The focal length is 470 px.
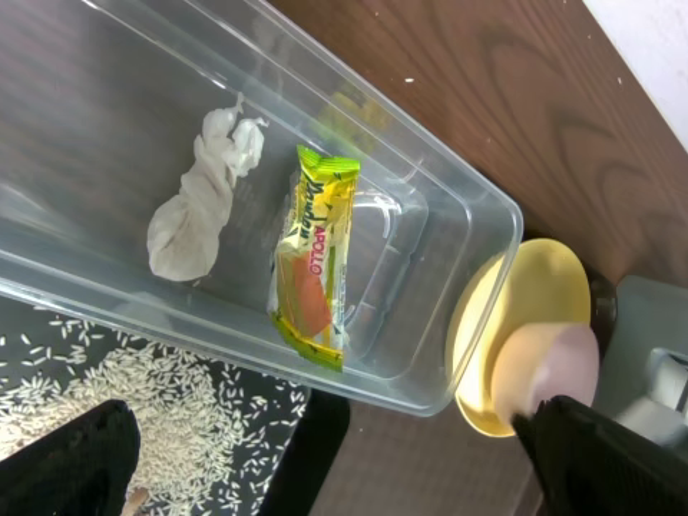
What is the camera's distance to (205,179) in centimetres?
24.7

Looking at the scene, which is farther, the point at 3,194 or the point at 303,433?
the point at 303,433

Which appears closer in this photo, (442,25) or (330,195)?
(330,195)

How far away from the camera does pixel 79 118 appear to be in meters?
0.235

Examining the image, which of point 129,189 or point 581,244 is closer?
point 129,189

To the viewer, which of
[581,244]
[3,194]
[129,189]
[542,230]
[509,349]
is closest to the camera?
[3,194]

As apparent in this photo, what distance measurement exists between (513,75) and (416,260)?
184mm

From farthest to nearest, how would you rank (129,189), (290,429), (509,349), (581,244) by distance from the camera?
(581,244) → (509,349) → (290,429) → (129,189)

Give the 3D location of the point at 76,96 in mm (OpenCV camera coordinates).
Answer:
(-137, -83, 233)

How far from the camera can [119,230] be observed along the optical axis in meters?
0.253

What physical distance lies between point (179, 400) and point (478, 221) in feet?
0.704

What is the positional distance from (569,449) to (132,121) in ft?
0.825

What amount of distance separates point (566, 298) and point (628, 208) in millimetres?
145

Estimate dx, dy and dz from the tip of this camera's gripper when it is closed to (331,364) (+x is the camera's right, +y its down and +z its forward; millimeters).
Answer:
(-3, 20, 141)

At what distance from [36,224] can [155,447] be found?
0.149m

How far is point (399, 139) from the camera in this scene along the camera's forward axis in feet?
0.827

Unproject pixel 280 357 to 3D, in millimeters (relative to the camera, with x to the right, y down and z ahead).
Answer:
(-31, 48, 225)

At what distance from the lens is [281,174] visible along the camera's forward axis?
0.298 m

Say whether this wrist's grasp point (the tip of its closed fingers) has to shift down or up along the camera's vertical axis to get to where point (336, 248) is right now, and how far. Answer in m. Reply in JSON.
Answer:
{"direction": "up", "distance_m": 0.039}

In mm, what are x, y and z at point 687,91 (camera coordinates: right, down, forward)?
(386, -188, 528)

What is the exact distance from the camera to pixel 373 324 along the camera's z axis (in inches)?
13.94

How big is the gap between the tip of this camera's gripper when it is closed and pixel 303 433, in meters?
0.262

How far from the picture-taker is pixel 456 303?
11.14 inches

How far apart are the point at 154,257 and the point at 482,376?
12.21 inches

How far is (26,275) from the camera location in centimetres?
22.3

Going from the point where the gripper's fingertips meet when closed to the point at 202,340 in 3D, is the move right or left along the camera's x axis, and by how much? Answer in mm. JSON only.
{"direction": "left", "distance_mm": 61}

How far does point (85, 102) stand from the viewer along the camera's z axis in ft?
0.773
